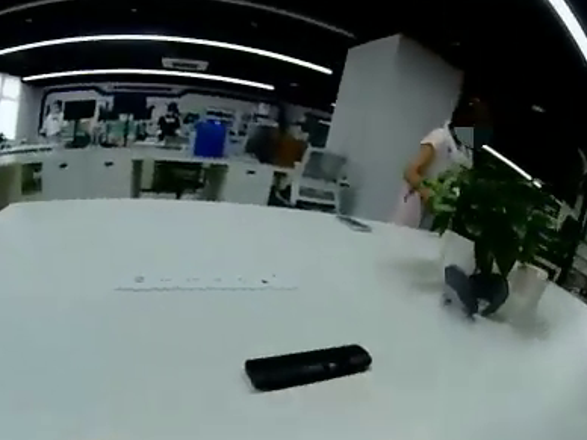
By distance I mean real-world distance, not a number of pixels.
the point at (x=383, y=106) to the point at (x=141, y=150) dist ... 1.96m.
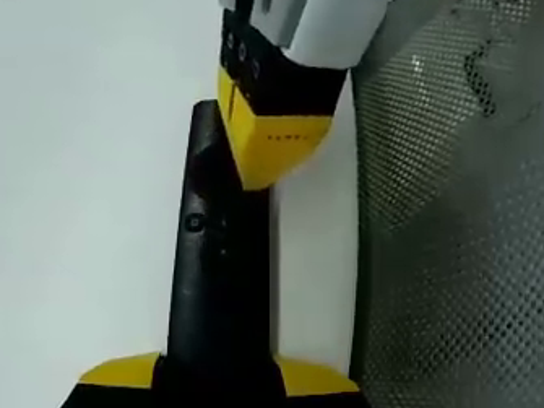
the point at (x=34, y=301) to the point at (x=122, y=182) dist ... 0.07m.
